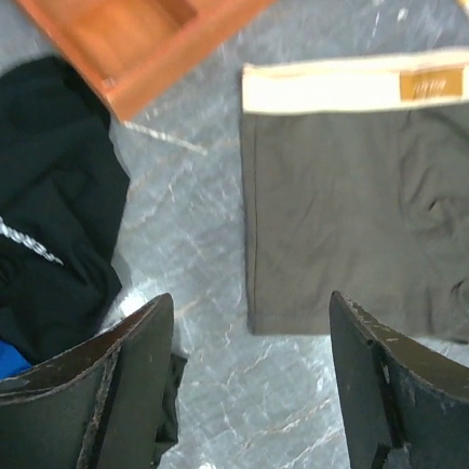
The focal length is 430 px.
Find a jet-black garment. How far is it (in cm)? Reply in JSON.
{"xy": [15, 184], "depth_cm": 28.1}
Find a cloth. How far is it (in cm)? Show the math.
Pixel: (420, 185)
Endpoints: (417, 55), (427, 334)
Apparent size = sqrt((427 - 417)**2 + (334 - 55)**2) = 279 px
True size ~ 23.6 cm
Depth = focal length * true size / apparent size = 430 * 23.6 / 279 = 36.4 cm
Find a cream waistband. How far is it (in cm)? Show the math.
Pixel: (438, 77)
Endpoints: (417, 53), (422, 106)
Apparent size = sqrt((422 - 417)**2 + (106 - 53)**2) = 53 px
True size ~ 4.6 cm
Depth = focal length * true size / apparent size = 430 * 4.6 / 53 = 37.3 cm
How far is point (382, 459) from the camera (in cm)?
8.8
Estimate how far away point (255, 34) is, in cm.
34.5
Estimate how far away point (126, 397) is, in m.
0.097
